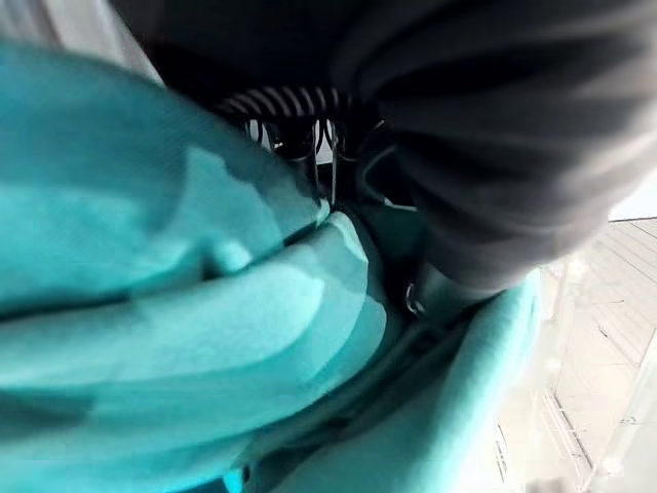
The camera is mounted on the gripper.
Relative to the camera, the point at column 152, row 450 sits at a depth of 9.1 cm.
The depth at the point at column 426, row 429 is 9.1 cm.
From the viewpoint of this photo, the point at column 14, row 350 is 7.4 cm away.
